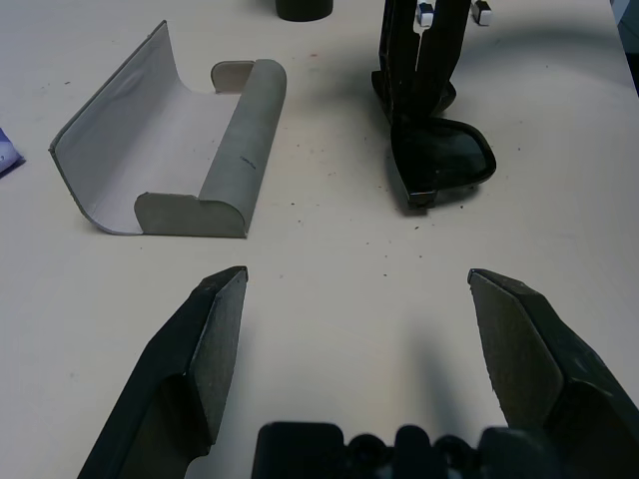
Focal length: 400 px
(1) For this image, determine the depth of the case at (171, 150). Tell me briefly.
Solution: Roughly 24.8 centimeters.
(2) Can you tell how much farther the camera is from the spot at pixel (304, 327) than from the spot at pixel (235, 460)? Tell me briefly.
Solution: Close to 3.2 centimeters.
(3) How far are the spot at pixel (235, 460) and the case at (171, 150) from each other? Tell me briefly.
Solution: approx 19.1 centimeters
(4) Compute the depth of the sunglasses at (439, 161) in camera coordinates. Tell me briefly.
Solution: About 20.7 centimeters from the camera.
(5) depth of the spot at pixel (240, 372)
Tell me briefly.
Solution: Its depth is about 15.1 centimeters.
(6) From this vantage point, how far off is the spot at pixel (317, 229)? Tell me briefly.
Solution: Estimated at 19.9 centimeters.
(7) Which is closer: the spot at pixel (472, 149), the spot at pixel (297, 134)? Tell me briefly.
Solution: The spot at pixel (472, 149) is closer to the camera.
